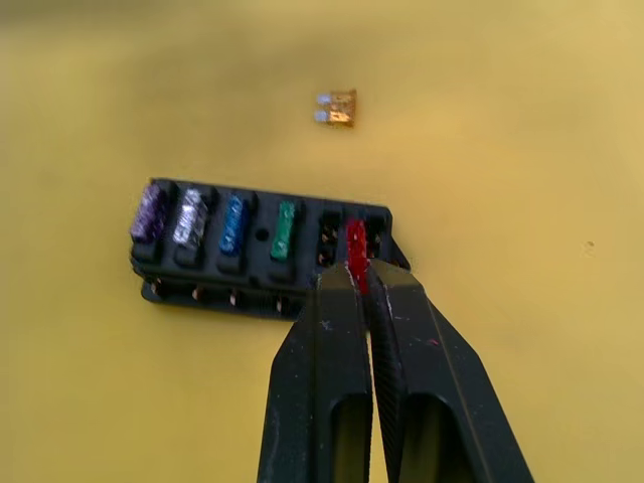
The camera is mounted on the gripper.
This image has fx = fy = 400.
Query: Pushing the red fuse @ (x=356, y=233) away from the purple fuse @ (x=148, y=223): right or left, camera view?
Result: Right
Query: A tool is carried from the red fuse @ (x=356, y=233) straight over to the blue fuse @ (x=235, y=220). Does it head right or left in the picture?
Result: Left
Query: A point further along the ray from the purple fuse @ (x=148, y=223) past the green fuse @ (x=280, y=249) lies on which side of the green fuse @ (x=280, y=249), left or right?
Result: Right
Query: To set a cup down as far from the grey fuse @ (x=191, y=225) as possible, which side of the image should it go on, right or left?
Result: Right
